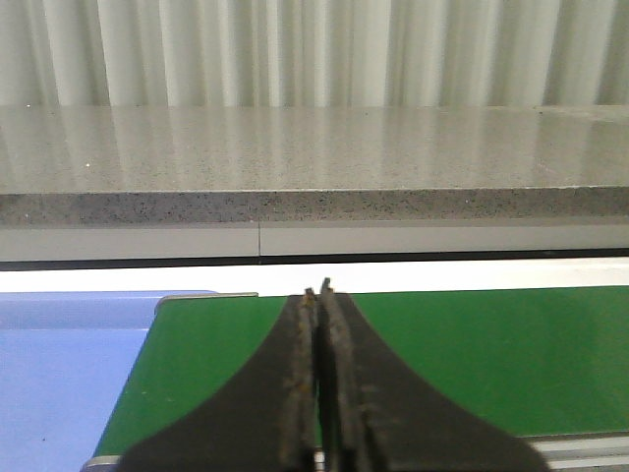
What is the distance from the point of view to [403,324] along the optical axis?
0.333 metres

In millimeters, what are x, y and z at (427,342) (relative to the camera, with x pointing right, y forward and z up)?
(73, 317, -82)

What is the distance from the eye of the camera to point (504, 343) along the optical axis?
0.317 metres

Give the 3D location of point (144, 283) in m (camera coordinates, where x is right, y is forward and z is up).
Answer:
(-0.177, 0.507, -0.070)

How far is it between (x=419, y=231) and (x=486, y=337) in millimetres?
243

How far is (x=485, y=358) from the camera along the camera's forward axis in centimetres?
30.3

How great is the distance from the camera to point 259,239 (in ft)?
1.801

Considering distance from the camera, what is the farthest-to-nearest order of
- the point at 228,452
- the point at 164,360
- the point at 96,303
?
the point at 96,303 → the point at 164,360 → the point at 228,452

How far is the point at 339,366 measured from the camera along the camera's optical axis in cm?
8.0

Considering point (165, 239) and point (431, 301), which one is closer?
point (431, 301)

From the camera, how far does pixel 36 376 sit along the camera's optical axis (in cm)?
35.5

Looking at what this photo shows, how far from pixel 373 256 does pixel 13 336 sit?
0.360 meters

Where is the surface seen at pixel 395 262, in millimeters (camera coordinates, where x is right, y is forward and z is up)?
(94, 564, -53)

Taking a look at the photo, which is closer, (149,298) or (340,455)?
(340,455)

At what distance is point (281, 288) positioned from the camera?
51.2 cm

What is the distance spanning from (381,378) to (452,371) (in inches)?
9.42

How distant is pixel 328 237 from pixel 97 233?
0.827 ft

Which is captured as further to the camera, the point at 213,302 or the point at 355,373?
the point at 213,302

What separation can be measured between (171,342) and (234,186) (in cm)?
25.6

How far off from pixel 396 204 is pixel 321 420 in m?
0.457

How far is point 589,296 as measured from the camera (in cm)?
36.9

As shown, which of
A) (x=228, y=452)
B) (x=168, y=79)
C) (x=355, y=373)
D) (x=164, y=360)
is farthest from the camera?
(x=168, y=79)

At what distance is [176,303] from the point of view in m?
0.343
